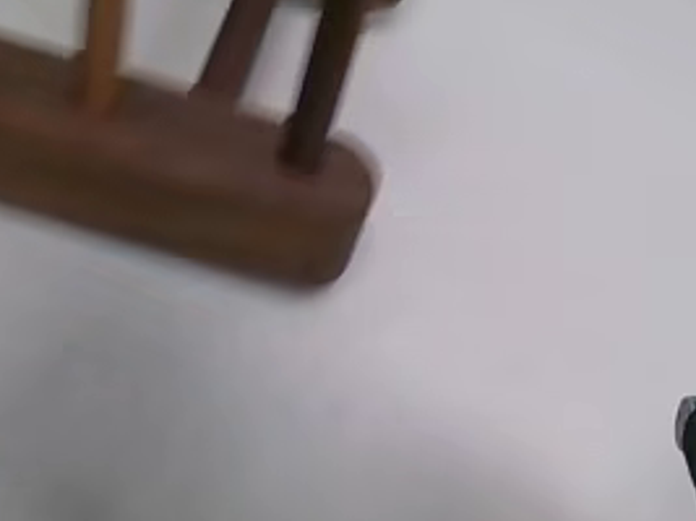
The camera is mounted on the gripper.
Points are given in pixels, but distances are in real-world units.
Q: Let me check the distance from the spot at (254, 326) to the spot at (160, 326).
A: 17 mm
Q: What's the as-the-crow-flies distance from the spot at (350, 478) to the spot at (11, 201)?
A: 79 mm
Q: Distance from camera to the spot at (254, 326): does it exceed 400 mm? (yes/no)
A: no
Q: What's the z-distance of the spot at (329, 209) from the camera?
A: 185 mm
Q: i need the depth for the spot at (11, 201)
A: 184 mm
